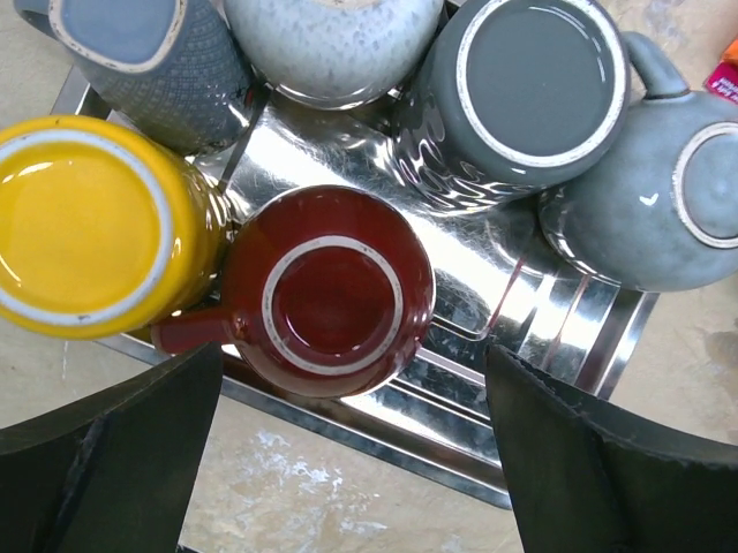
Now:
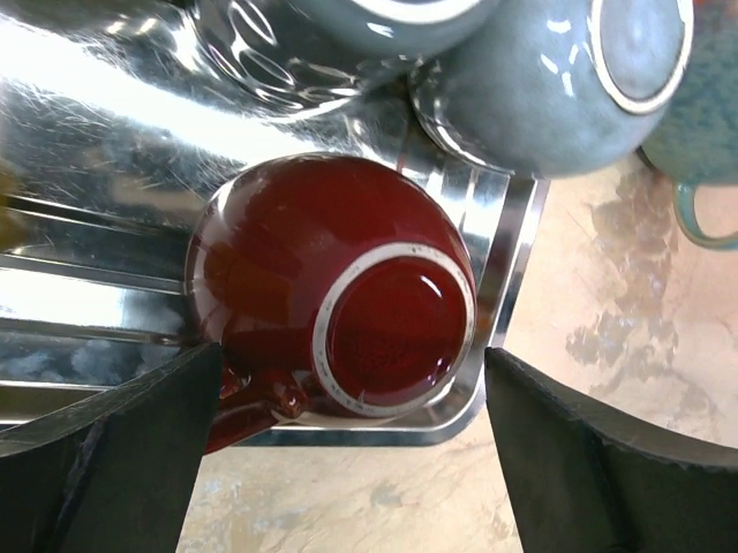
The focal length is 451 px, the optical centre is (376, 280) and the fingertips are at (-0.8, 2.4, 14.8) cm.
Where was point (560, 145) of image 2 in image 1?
[646, 262]
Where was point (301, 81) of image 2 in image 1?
[455, 190]
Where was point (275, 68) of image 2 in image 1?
[439, 179]
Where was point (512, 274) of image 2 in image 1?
[607, 374]
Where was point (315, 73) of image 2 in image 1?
[464, 186]
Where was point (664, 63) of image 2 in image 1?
out of view
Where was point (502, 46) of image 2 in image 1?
[603, 186]
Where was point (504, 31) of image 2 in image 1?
[606, 175]
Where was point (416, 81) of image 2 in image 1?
[545, 201]
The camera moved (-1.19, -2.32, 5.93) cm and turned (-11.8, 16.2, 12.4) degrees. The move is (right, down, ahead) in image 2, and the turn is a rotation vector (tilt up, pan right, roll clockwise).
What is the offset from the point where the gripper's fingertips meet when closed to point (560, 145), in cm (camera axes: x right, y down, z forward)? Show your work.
In image 1: (646, 262)
Lens distortion: small
With the camera's turn undone = (646, 262) rotated by (11.8, -16.2, -12.4) degrees = (483, 134)
Disparity in x = 483 - 560 = -77 px
Pixels from centre = 483 - 376 = 107 px
Depth = (focal length * move right - pixels from centre * move ahead) / disparity = (451 * (-1.19) - 107 * 5.93) / (-77) = (-536.69 - 634.51) / (-77) = -1171.2 / (-77) = 15.2 cm
Right of the camera = (x - centre x) * depth / focal length = (560 - 376) * 15.2 / 451 = 6.2 cm
Down from the camera = (y - centre y) * depth / focal length = (145 - 280) * 15.2 / 451 = -4.5 cm
Offset = (right, down, depth) - fingertips = (6.2, -4.5, 15.2) - (-0.8, 2.4, 14.8) = (7.0, -6.9, 0.4) cm
Is that point where the fingertips would close? no
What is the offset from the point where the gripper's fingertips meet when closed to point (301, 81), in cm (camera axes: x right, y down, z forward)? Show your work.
In image 1: (455, 190)
Lens distortion: small
With the camera's turn undone = (455, 190) rotated by (11.8, -16.2, -12.4) degrees = (295, 86)
Disparity in x = 295 - 301 = -6 px, too small to triangulate
Depth by eye ~ 14.8 cm
Right of the camera = (x - centre x) * depth / focal length = (301 - 376) * 14.8 / 451 = -2.5 cm
Down from the camera = (y - centre y) * depth / focal length = (81 - 280) * 14.8 / 451 = -6.5 cm
Offset = (right, down, depth) - fingertips = (-2.5, -6.5, 14.8) - (-0.8, 2.4, 14.8) = (-1.7, -8.9, 0.0) cm
Is that point where the fingertips would close? no
